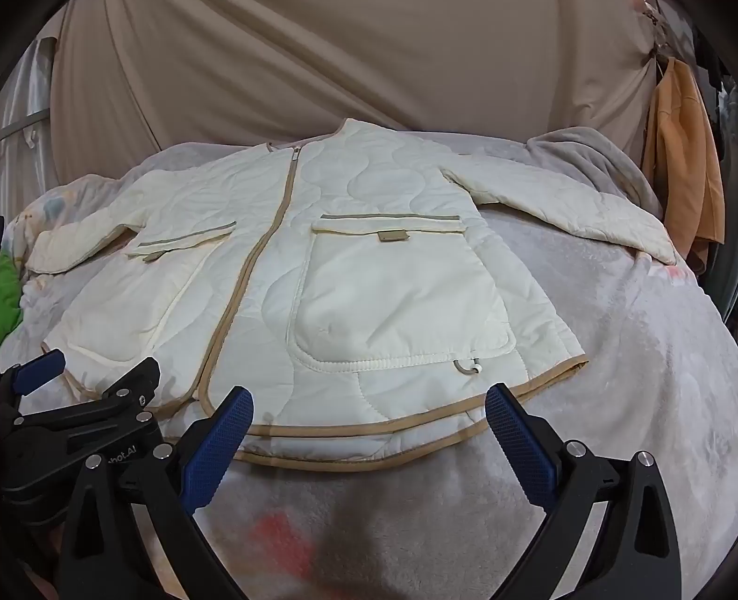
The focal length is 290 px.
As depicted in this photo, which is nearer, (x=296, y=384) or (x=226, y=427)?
(x=226, y=427)

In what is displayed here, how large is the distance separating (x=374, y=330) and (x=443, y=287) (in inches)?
2.63

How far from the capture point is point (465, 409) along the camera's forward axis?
14.3cm

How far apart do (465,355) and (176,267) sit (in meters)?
0.27

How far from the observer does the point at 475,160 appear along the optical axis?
429mm

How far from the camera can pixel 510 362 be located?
0.17 m

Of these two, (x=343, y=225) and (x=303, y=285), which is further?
(x=343, y=225)

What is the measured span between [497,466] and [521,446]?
0.07 meters

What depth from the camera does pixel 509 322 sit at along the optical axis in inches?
7.46

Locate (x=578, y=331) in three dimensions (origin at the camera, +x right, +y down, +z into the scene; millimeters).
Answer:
(182, 26, 202)

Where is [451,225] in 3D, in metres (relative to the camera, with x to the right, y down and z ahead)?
(0.088, -0.080, 0.292)

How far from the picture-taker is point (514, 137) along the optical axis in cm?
56.2

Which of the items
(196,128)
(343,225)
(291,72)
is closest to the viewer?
(343,225)

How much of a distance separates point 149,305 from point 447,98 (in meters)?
0.65

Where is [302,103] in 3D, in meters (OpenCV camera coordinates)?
(-0.143, -0.422, 0.504)

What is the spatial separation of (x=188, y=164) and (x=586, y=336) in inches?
29.61

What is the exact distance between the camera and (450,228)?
286 millimetres

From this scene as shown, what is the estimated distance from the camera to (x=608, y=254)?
299mm

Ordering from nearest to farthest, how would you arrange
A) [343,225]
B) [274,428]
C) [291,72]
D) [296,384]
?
1. [274,428]
2. [296,384]
3. [343,225]
4. [291,72]

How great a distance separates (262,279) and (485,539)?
24.3 cm

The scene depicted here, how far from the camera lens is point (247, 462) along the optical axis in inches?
5.14

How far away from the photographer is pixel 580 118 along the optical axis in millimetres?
423
